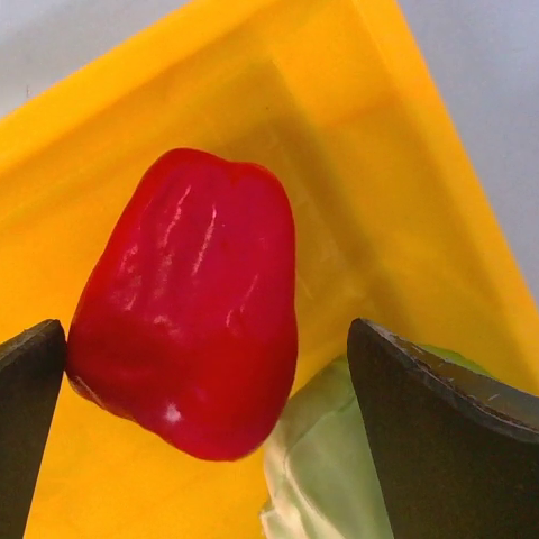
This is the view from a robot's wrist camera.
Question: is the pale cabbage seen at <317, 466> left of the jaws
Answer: Nope

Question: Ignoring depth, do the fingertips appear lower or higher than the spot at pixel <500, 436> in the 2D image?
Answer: Higher

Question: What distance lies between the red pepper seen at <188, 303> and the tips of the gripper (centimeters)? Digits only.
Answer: 1.9

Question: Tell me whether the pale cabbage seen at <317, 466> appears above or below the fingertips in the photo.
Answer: Below

